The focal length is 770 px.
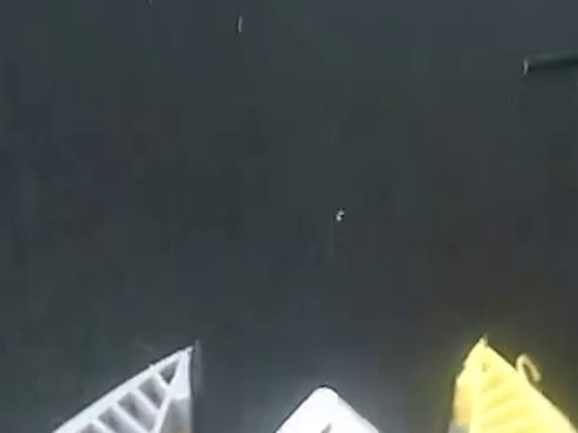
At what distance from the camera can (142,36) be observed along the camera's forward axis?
0.943 feet

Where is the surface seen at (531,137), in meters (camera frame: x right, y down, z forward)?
(0.088, -0.029, 0.288)

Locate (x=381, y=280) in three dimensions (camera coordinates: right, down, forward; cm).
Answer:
(2.9, 2.0, 24.3)

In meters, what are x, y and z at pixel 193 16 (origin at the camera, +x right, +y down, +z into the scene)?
(-0.036, -0.076, 0.298)

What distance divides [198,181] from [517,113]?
0.124 meters

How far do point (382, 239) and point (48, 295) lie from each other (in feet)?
0.345

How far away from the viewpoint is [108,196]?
0.803ft

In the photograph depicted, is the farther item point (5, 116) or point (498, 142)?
point (498, 142)

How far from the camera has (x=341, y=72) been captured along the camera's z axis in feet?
0.959

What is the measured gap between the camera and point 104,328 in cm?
21.9

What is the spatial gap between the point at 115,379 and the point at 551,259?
145mm

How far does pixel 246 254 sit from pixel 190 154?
0.043 m

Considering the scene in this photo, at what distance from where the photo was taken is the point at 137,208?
0.244 m

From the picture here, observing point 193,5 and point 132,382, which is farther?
point 193,5

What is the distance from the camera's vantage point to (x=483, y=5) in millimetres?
326

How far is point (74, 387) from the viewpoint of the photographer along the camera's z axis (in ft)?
0.681

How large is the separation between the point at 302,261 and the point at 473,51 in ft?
0.405

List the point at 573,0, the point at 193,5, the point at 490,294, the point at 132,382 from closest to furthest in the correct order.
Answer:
the point at 132,382 < the point at 490,294 < the point at 193,5 < the point at 573,0

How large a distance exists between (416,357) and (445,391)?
0.013 metres

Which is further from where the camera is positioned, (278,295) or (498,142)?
(498,142)

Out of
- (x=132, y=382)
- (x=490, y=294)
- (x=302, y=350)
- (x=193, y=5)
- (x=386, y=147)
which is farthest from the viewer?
(x=193, y=5)

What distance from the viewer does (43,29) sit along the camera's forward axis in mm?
281

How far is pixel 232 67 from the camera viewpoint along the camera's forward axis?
28.6cm
